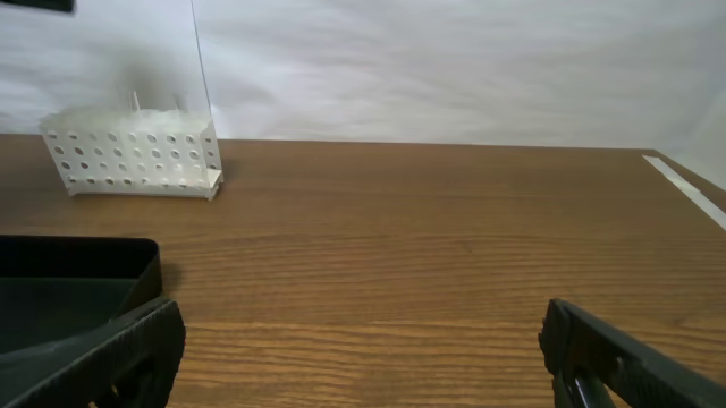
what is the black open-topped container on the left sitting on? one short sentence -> The black container is on the brown wood-grain table.
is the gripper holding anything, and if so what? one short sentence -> The gripper isn't holding anything; its fingers are open with nothing between them.
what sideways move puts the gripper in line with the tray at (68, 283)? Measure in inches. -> 11 inches left
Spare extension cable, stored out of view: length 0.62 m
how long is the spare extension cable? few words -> 0.62 m
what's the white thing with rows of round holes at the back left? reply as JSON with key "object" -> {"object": "perforated rack"}
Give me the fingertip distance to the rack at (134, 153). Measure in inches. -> 17 inches
